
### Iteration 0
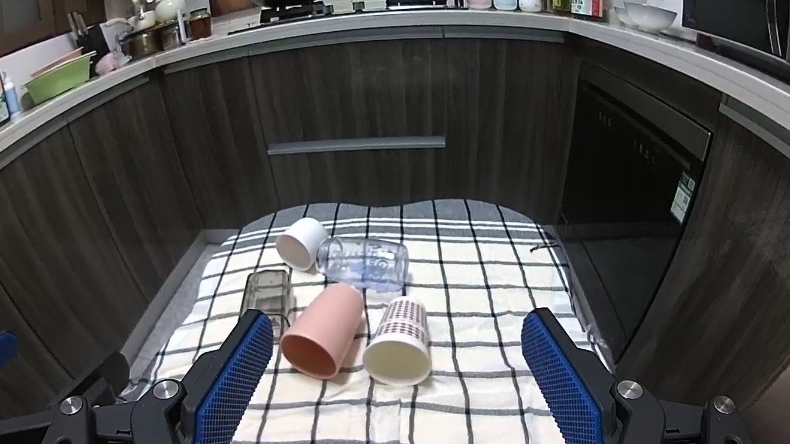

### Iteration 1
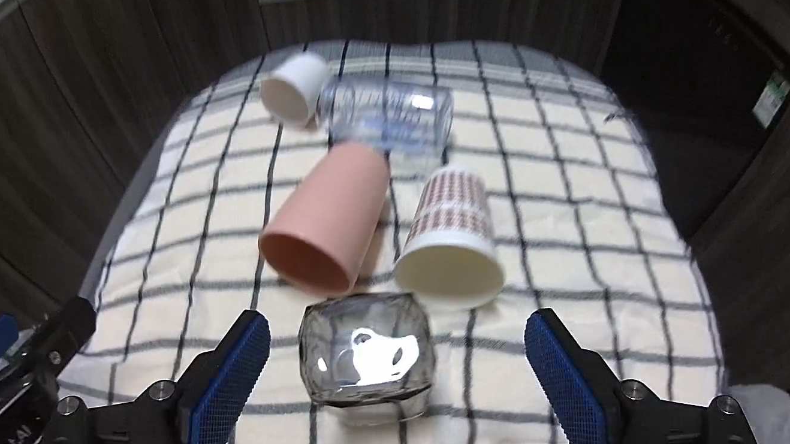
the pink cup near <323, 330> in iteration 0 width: 66 mm
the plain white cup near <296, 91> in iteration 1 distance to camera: 345 mm
